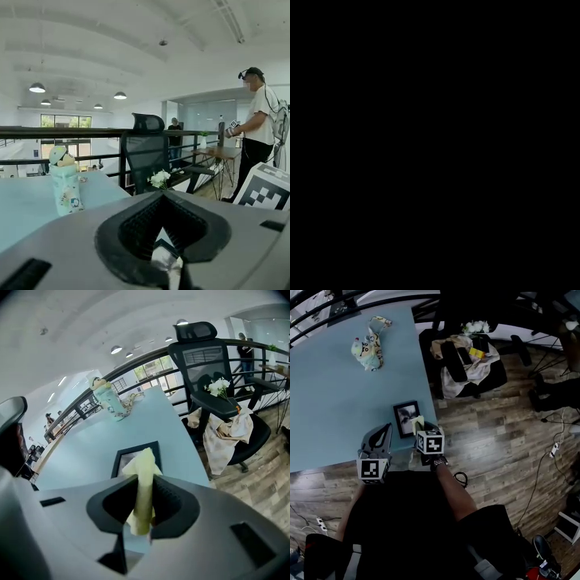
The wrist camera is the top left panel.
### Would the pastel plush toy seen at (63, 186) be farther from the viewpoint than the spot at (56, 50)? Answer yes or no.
no

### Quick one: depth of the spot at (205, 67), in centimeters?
Estimated at 320.0 centimeters.

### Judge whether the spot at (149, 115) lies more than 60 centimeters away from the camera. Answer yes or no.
yes

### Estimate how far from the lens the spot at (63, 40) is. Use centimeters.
235.7 centimeters from the camera.

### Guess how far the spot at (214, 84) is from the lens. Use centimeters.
It's about 317.3 centimeters away.

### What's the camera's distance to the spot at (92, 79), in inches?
It's roughly 183.8 inches from the lens.

